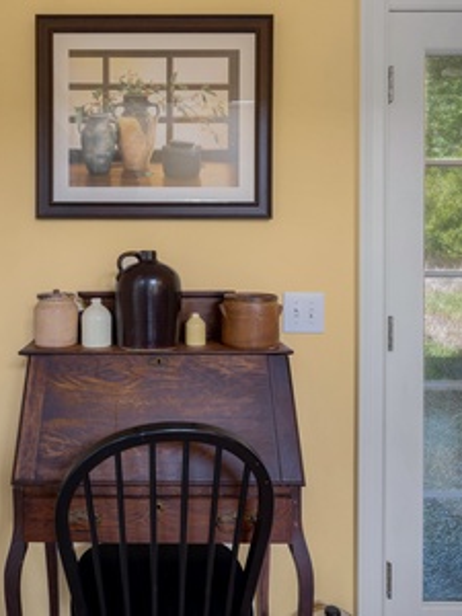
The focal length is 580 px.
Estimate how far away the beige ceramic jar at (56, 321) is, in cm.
156.0
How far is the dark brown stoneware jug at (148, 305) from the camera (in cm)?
149.9
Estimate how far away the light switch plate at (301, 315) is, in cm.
175.1
